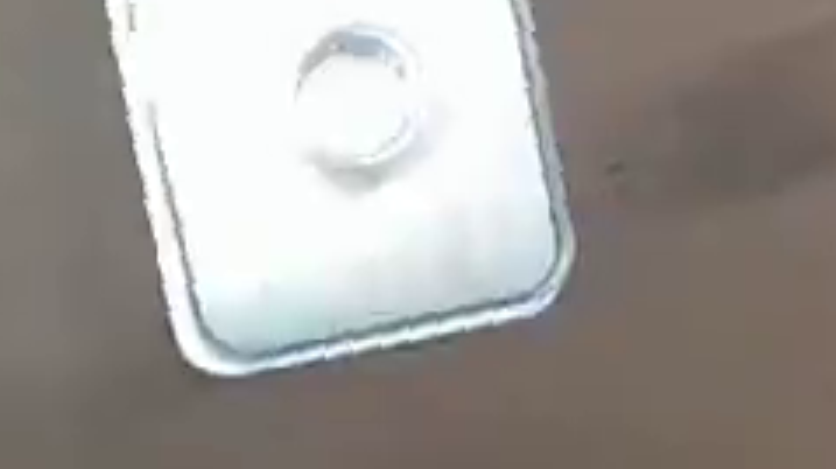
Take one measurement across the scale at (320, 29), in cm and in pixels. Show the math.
Real size ≈ 14.7 cm
Opposite edges: (127, 100), (529, 22)
Size in the image = sqrt((529 - 127)^2 + (100 - 22)^2) = 409 px
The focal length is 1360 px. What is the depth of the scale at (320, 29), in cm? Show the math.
Depth = focal length * real size / size in the image = 1360 * 14.7 / 409 = 48.9 cm
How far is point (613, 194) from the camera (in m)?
0.555
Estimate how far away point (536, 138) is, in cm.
51.2
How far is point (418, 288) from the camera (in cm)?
50.4
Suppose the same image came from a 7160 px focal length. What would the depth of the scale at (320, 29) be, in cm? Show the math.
Depth = focal length * real size / size in the image = 7160 * 14.7 / 409 = 257.3 cm
